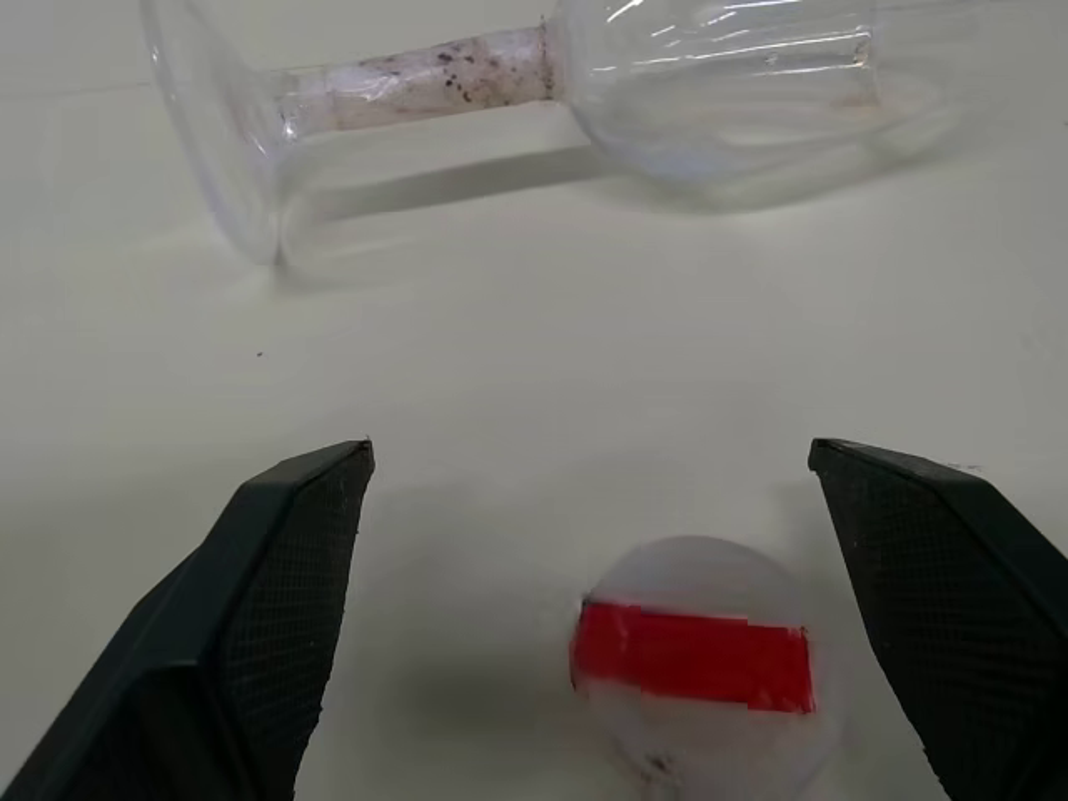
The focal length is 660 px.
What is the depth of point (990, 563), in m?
0.065
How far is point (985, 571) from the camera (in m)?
0.066
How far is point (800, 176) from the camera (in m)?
0.171
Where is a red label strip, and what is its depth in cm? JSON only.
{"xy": [725, 659], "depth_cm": 8.7}
